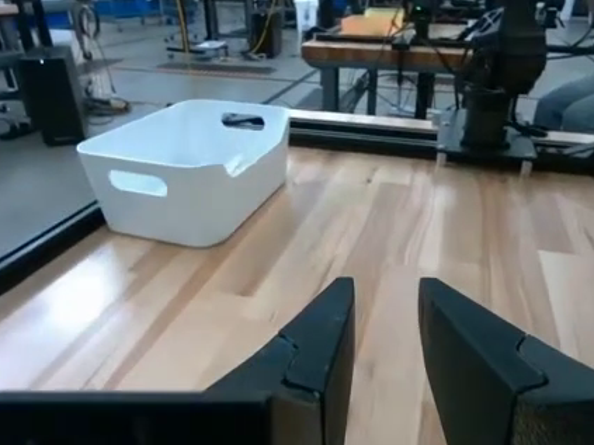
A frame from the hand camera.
Q: I'm trying to tell which is farther from the camera, the surface at (143, 308) or the surface at (416, 65).
A: surface at (416, 65)
Q: How far back from the lens is the surface at (466, 83)? Answer in feet. Leave out the unit.
A: 1.8
Q: Say the depth of the surface at (7, 31). Answer in feet. Leave out the unit.
A: 11.4
Q: What's the distance to the surface at (108, 110) from the camera position? Answer in feet. Leave out the unit.
A: 12.7
